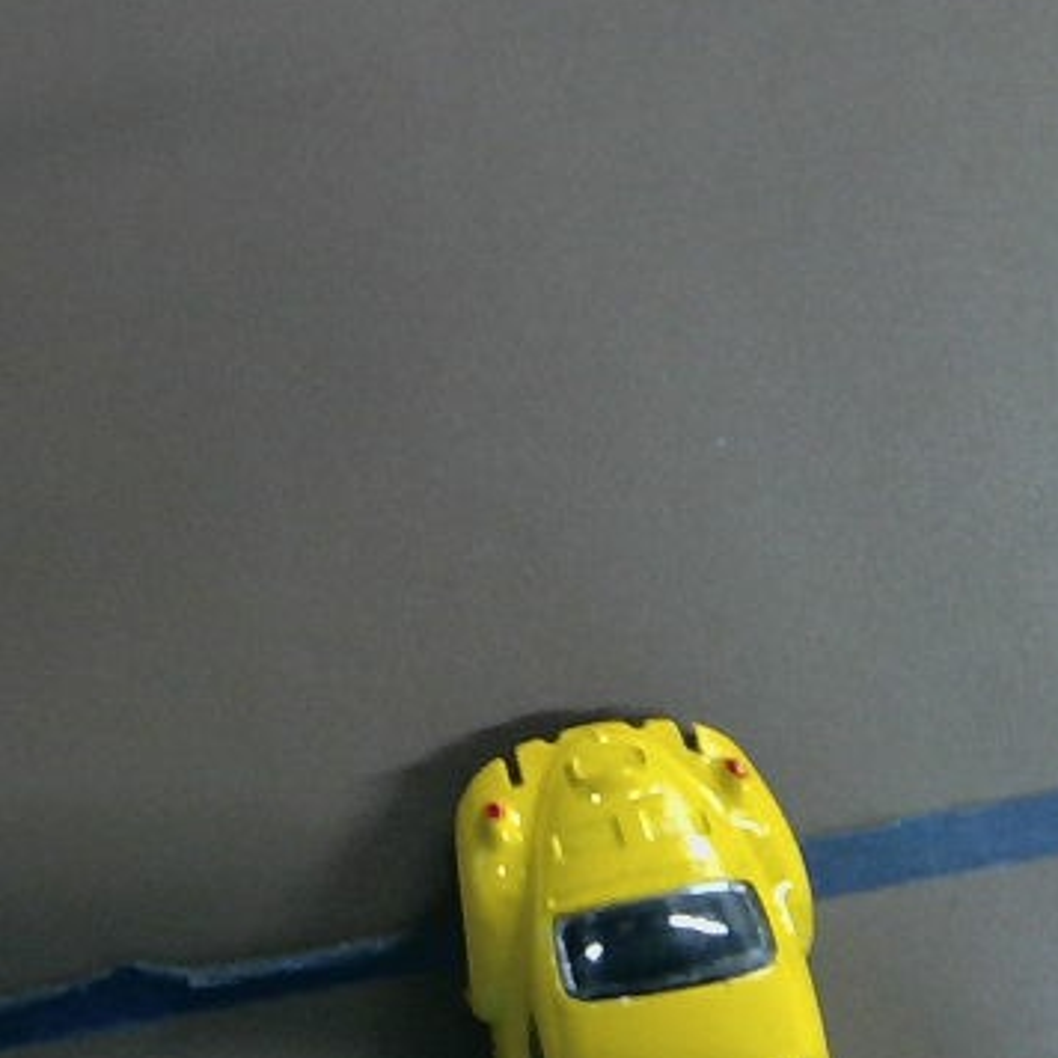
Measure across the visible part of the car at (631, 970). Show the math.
Physical size ~ 4.3 cm
Edge pixels: (467, 993), (808, 946)
Size in the image = sqrt((808 - 467)**2 + (993 - 946)**2) = 344 px
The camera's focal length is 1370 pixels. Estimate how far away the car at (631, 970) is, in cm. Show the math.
Depth = focal length * physical size / size in the image = 1370 * 4.3 / 344 = 17.1 cm
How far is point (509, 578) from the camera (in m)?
0.196
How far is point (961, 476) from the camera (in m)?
0.199
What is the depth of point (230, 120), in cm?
19.0
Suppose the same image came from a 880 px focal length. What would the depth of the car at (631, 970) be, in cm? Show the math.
Depth = focal length * physical size / size in the image = 880 * 4.3 / 344 = 11.0 cm
